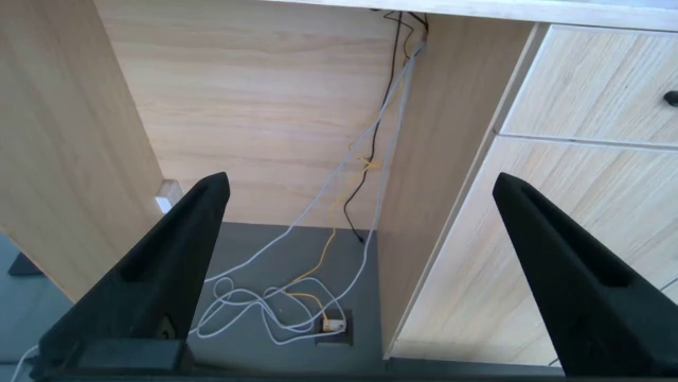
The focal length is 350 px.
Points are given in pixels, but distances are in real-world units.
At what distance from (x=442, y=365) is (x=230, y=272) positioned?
69.4cm

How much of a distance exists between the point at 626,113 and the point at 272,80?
737 mm

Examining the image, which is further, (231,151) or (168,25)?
(231,151)

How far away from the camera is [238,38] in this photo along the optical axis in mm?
826

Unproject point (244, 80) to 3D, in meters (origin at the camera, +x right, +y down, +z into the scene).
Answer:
(-0.239, -0.309, 0.901)

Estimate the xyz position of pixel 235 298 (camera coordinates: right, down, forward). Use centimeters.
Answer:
(-32.0, 30.0, 111.4)

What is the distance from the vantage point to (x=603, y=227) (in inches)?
19.50

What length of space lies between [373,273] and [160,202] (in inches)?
28.06

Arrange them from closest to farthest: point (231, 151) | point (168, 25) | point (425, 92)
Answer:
1. point (425, 92)
2. point (168, 25)
3. point (231, 151)

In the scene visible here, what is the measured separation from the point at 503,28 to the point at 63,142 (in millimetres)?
815

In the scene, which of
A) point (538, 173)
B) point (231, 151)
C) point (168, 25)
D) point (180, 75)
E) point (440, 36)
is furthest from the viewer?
point (231, 151)

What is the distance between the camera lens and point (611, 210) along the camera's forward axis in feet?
1.541

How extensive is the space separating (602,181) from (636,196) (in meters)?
0.060

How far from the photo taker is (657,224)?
487 mm

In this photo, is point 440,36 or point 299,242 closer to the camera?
point 440,36

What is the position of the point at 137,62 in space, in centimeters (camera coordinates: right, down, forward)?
(-49.8, -34.7, 87.9)

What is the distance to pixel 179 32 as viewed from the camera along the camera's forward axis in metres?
0.822

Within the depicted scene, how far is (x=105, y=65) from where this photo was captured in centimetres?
83.6

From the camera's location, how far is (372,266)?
1.197 m

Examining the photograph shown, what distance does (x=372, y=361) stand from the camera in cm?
102.3

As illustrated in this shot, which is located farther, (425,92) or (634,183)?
(425,92)

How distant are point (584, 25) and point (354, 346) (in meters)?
0.949

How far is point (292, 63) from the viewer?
0.862 metres
